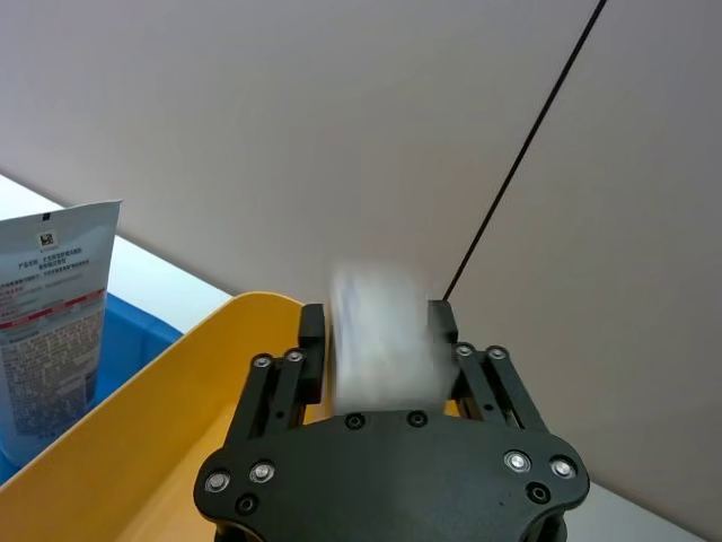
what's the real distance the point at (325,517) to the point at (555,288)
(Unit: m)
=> about 0.33 m
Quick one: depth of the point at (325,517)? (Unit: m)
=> about 0.09 m
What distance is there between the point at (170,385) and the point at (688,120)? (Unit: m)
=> about 0.37 m
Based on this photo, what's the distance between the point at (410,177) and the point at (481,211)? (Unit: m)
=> about 0.07 m
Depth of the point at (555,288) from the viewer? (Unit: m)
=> about 0.37 m
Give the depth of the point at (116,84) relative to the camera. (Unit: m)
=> about 0.43 m
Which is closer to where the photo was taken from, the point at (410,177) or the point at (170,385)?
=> the point at (170,385)
